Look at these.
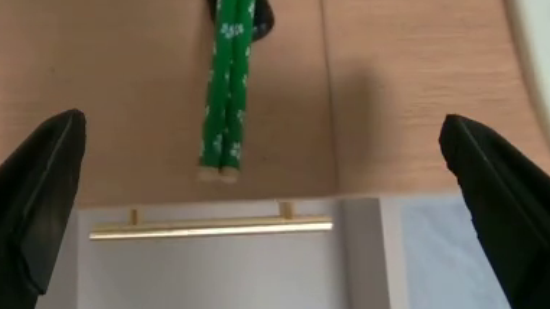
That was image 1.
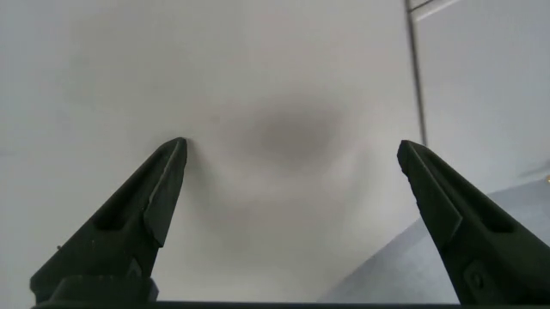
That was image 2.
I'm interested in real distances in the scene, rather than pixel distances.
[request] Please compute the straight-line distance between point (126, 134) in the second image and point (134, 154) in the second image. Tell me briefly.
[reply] About 14 millimetres.
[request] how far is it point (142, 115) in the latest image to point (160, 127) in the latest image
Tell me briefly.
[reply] Estimated: 12 millimetres.
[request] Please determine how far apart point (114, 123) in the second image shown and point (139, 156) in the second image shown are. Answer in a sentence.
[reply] It comes to 25 millimetres.
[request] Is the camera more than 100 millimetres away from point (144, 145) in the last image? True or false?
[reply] true
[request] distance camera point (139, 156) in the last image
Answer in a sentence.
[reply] Its depth is about 177 millimetres.
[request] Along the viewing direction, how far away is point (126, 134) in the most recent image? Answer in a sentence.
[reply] The depth is 167 millimetres.
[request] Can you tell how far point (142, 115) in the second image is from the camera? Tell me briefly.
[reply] 159 millimetres.
